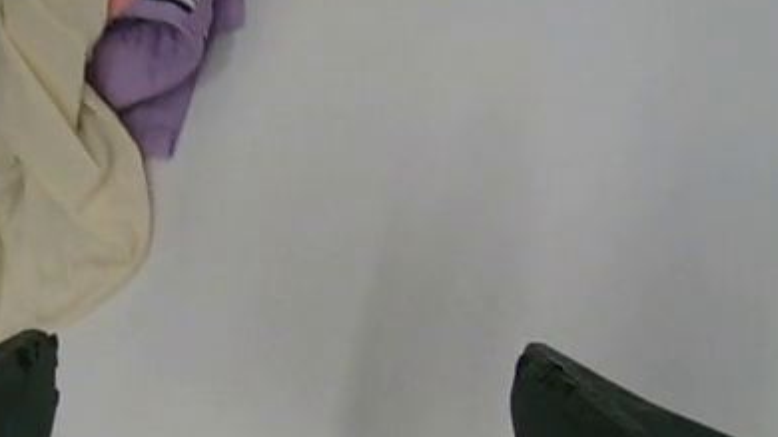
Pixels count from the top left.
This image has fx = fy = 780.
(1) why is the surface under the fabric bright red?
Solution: it isn't red, it's a pale grey-white
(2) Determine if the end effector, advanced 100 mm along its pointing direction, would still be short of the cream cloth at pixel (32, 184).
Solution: yes
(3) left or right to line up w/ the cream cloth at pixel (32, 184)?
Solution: I'm going with left.
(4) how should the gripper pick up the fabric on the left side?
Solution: pinch a raised fold gently and lift slowly so it doesn't drag the other fabric along.
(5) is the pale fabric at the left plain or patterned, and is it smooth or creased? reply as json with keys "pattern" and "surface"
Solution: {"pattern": "plain", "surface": "creased"}
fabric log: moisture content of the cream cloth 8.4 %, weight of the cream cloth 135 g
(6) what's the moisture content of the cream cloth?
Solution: 8.4 %
